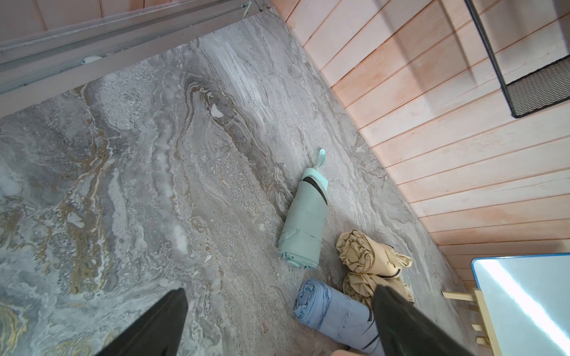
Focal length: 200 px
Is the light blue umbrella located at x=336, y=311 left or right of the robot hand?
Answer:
Right.
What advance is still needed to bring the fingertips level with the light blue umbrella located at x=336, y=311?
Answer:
10.7 centimetres.
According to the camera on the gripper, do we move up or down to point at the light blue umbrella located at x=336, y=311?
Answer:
Down.
